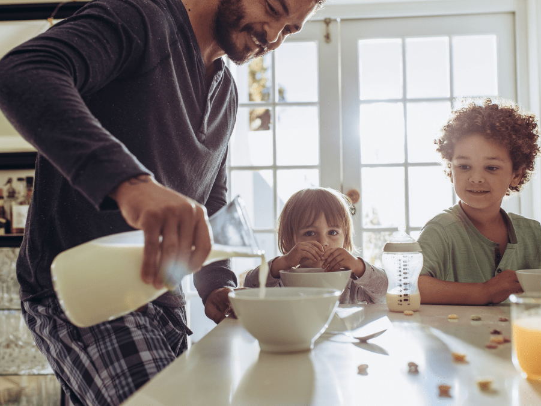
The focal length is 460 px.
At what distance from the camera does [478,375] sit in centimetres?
50

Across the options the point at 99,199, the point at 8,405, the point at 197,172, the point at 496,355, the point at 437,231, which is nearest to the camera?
the point at 99,199

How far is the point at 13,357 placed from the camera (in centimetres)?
199

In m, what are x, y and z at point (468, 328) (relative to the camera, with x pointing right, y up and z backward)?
(0.32, -0.20, -0.75)

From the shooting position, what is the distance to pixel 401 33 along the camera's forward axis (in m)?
2.37

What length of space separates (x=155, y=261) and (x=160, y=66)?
0.51m

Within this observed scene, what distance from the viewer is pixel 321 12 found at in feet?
7.67

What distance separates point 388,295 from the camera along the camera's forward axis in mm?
935

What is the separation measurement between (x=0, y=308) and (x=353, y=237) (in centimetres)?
165

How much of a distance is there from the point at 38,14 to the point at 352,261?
1.96 metres

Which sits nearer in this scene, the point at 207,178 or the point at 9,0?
the point at 207,178

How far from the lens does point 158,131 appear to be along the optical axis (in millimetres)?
877

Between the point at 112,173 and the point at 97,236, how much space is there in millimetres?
359

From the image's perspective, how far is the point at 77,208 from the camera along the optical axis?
0.81m

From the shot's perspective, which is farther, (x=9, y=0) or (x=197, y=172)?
(x=9, y=0)

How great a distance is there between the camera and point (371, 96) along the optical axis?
7.85 feet

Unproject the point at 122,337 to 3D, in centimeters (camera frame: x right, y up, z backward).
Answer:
(-23, -21, -71)

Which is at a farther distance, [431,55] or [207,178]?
[431,55]

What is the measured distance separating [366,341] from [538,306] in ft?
0.79

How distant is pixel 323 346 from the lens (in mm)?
639

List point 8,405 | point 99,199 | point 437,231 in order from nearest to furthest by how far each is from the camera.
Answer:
point 99,199 < point 437,231 < point 8,405

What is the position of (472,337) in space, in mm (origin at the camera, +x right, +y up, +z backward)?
(297, -198, -677)

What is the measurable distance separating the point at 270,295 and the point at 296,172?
5.70ft
